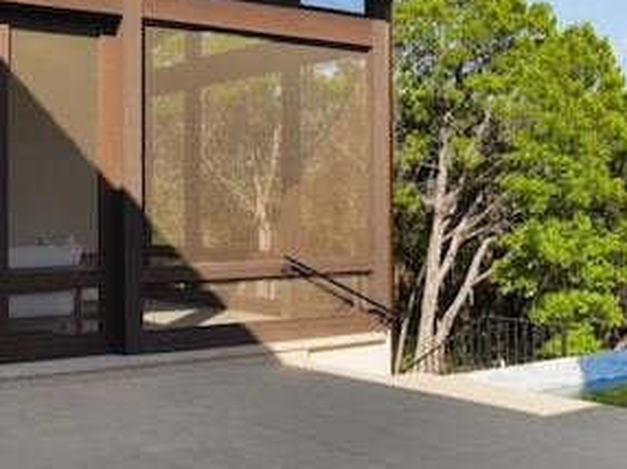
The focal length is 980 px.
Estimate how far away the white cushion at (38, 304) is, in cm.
571.9
